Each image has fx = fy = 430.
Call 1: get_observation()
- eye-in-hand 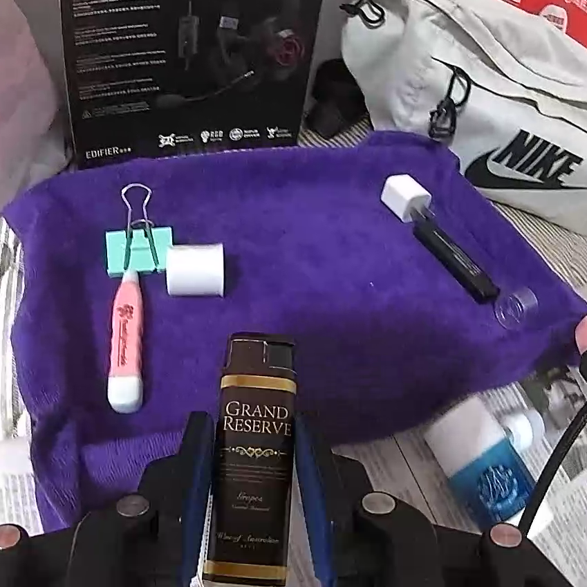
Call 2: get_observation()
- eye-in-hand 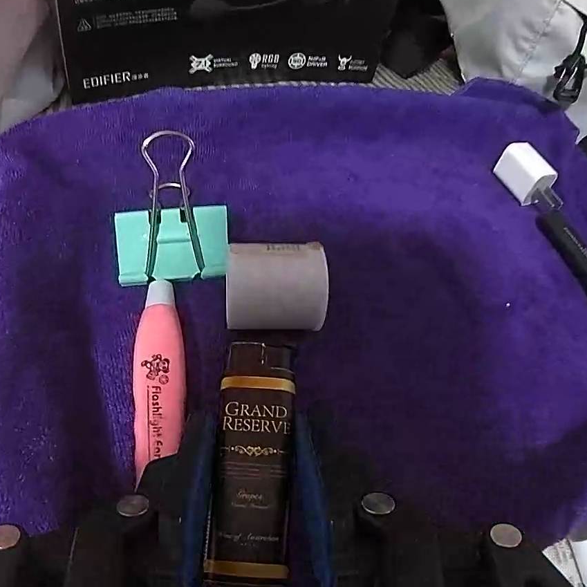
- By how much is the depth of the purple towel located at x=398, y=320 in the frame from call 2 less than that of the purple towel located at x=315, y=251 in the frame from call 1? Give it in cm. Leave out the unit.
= 12.5
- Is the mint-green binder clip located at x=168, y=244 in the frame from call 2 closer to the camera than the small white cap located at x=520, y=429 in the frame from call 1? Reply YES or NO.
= YES.
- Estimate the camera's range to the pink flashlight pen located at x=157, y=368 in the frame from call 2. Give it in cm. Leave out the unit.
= 12.7
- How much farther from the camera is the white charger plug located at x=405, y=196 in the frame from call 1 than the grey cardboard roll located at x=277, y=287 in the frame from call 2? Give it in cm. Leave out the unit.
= 17.3
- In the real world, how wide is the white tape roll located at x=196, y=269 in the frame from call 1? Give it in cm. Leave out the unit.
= 3.3
